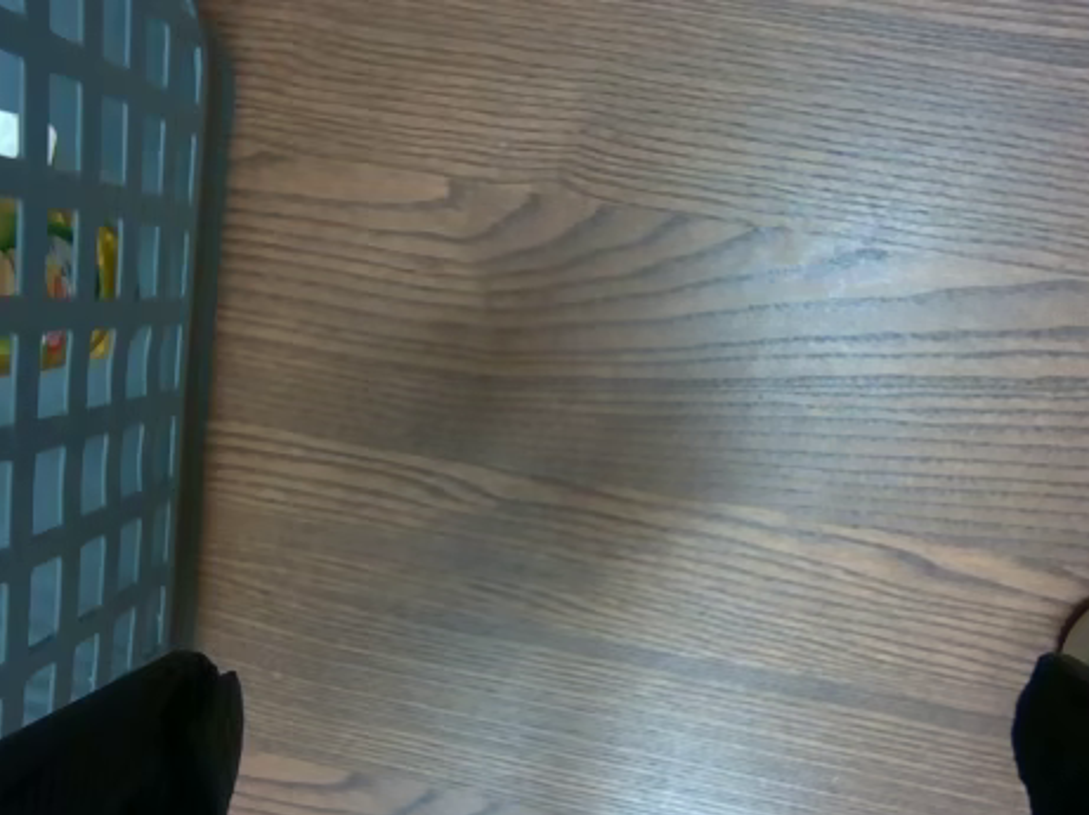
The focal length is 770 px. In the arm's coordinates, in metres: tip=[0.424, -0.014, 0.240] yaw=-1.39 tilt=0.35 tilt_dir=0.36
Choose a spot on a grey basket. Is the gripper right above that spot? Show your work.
Grey basket: at (24, 376)
Spot straight below the gripper: (631, 439)
Error right in the picture ≈ -0.170 m
Error up in the picture ≈ 0.032 m
Picture right, in the arm's axes = (cos(yaw), sin(yaw)) = (cos(-1.39), sin(-1.39)) = (0.180, -0.984)
Picture up, in the arm's axes = (-sin(yaw), cos(yaw)) = (0.984, 0.180)
Move = error right × picture right + error up × picture up = -0.170 × (0.180, -0.984) + 0.032 × (0.984, 0.180) = (0.001, 0.173) m
New position = tip + move = (0.424, -0.014) + (0.001, 0.173) = (0.425, 0.159) m
Distance to move = √(0.001² + 0.173²) = 0.173 m
Lined up (within 0.02 m)? 0.173 ≥ 0.02, so no
